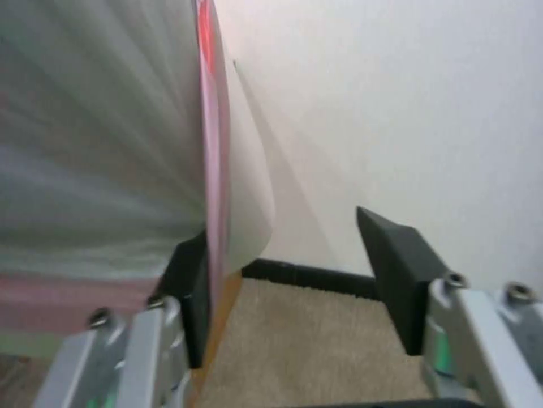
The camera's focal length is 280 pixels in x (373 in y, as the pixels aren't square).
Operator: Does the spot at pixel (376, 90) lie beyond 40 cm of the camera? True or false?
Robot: True
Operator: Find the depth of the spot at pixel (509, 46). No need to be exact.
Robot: 52 cm
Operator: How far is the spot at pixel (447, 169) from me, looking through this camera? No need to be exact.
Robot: 61 cm
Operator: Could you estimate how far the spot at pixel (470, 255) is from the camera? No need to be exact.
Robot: 66 cm
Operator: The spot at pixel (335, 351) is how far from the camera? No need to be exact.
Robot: 62 cm
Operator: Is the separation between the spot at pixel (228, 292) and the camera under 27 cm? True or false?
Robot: False
